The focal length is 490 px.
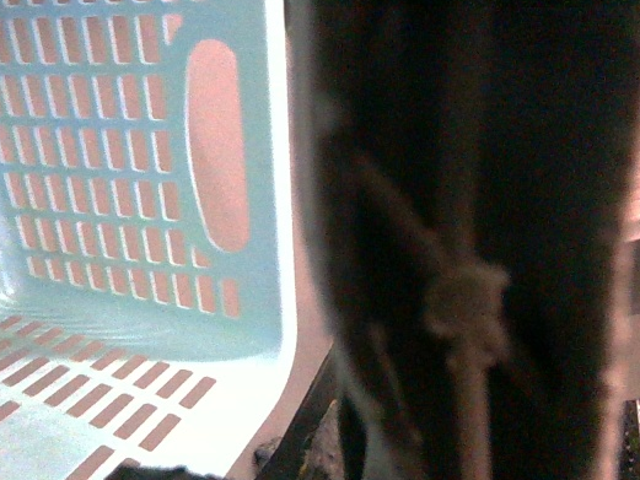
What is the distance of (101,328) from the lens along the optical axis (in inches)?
11.35

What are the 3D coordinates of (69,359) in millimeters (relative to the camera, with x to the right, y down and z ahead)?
(-138, 65, 271)

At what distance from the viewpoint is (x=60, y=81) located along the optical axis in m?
0.266

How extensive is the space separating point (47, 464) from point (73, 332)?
86 mm

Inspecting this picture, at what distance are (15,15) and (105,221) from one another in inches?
4.56

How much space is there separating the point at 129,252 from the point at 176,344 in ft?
0.203

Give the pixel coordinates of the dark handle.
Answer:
(471, 188)

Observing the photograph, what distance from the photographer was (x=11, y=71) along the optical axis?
0.270m

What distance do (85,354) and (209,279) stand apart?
0.079 metres

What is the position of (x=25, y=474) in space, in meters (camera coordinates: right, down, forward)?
(-0.129, 0.102, 0.215)

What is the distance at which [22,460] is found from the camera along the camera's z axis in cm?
22.0

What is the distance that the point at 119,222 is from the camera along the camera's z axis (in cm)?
29.2

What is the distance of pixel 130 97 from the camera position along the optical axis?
26.0 centimetres

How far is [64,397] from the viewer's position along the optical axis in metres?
0.249

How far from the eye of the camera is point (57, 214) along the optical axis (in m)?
0.295
